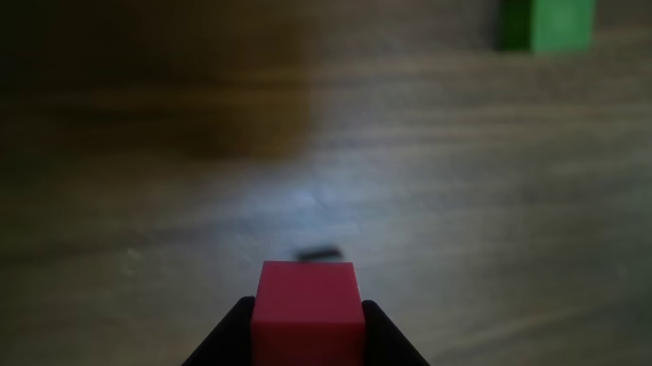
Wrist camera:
how far away is the green cube at pixel <548, 15> from the red cube at pixel <307, 314>
In cm, please. No need to be exact. Leave out the unit.

17

For this image, determine the depth of the spot at <41, 237>. In cm, please. No need to be exact. Leave out the unit.

18

Under 38 cm from the camera, the green cube at pixel <548, 15>? Answer yes or no.

Yes

At what distance from the camera does the red cube at pixel <307, 314> appear, in cm? No need to be exact. Leave out the unit.

8

Estimate the camera's range to the spot at <18, 260>. In cm, please. No need to be exact. Leave out the unit.

18

How far is the spot at <15, 7> from me, looking through this camera, in cm? No need to be exact. Leave out the unit.

15

